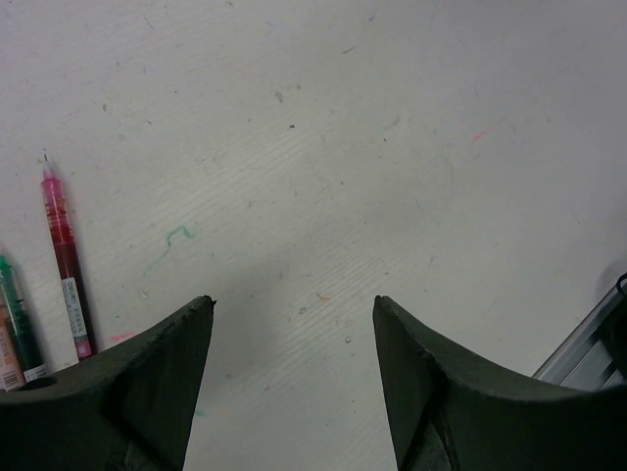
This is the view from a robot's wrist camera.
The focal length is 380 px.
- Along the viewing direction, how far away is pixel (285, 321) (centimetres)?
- Pixel (285, 321) sits about 23.2 cm away.
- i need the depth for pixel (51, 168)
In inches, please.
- It's about 7.9 in away.
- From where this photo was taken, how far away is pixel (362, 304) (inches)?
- About 9.8 in.
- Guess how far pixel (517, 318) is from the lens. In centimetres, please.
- I'd say 28.7 cm.
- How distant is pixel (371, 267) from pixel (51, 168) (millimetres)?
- Around 192 mm, point to point.
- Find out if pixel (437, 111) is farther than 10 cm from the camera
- yes
